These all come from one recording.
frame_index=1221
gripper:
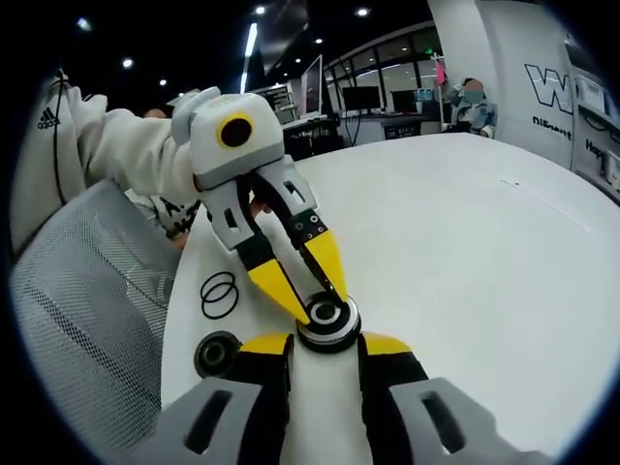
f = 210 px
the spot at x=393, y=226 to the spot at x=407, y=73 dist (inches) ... 155
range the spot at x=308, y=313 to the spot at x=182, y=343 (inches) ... 5
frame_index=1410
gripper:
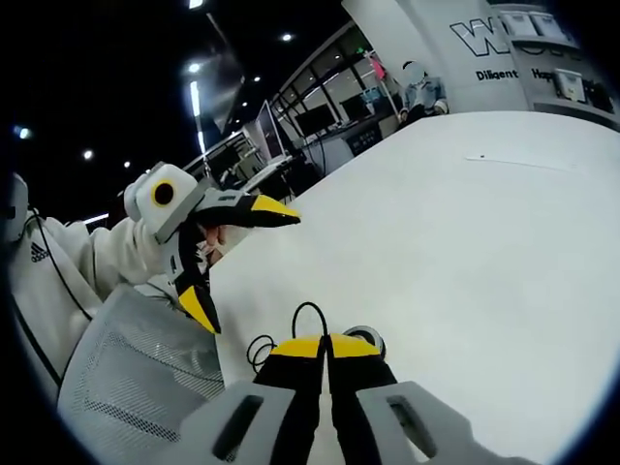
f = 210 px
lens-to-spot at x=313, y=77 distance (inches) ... 129
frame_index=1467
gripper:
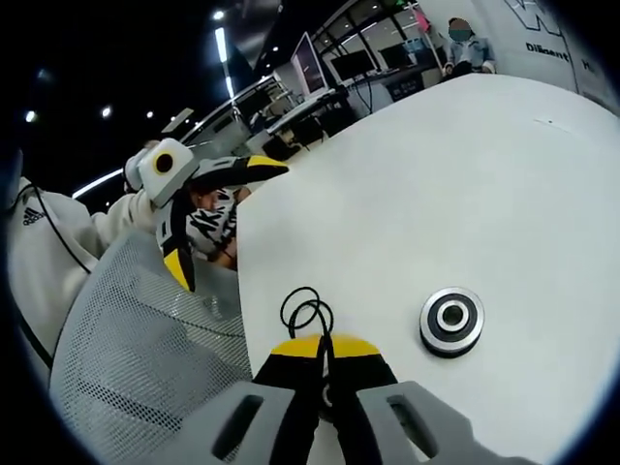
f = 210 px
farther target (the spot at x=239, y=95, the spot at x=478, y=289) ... spot at x=239, y=95
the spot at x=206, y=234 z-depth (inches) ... 24
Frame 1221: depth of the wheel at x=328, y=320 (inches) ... 5
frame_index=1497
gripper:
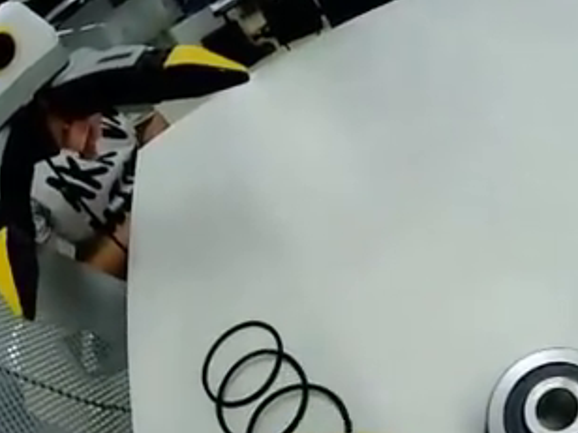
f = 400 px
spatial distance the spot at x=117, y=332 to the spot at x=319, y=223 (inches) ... 6
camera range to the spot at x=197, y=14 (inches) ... 130
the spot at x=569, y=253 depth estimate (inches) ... 5
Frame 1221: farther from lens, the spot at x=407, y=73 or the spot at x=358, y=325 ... spot at x=407, y=73
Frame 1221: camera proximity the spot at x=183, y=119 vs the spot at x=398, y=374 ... spot at x=398, y=374
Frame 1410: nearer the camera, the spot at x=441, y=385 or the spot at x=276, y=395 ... spot at x=276, y=395
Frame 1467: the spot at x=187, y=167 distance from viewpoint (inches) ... 8
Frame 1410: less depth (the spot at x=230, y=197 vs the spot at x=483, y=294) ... spot at x=483, y=294
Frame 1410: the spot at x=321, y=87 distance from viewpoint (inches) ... 133
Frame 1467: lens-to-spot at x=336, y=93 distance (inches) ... 22
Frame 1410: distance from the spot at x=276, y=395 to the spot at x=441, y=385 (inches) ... 5
